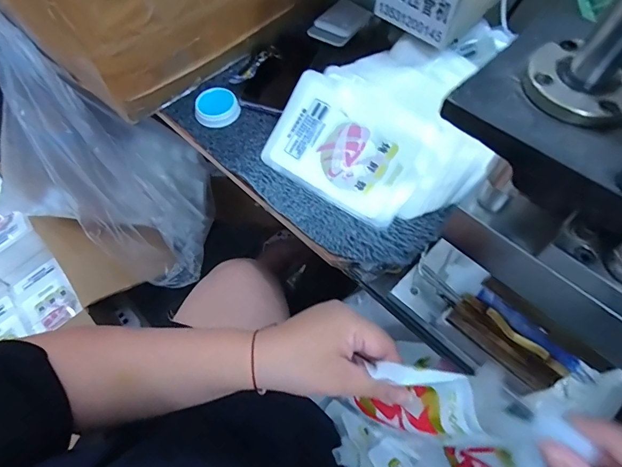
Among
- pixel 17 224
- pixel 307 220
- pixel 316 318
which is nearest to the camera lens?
pixel 316 318

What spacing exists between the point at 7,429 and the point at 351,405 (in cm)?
28.8

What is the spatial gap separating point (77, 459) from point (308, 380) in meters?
0.180

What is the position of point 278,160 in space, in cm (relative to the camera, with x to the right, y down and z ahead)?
(-4.2, -9.4, 51.4)

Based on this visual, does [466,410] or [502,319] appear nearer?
[466,410]

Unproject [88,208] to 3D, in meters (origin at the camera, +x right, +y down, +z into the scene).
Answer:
(-0.395, -0.044, 0.683)

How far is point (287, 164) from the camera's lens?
1.684ft

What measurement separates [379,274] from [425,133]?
0.574 feet

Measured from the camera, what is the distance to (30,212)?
752mm

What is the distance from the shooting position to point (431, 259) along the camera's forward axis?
46.6 centimetres

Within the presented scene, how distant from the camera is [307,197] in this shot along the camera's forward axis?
1.655ft

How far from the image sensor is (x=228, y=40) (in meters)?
0.560

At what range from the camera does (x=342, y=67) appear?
0.518 m

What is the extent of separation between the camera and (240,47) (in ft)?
1.922

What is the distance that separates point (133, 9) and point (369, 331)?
435 mm

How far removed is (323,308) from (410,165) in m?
0.224

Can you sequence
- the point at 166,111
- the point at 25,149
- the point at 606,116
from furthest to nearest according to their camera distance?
1. the point at 25,149
2. the point at 166,111
3. the point at 606,116

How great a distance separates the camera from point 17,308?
0.816 metres

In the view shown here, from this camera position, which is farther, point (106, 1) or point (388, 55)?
point (388, 55)

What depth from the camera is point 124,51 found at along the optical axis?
0.475 metres

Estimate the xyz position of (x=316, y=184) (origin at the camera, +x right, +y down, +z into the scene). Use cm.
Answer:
(0.6, -6.1, 50.9)

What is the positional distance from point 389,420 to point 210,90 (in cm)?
47.3
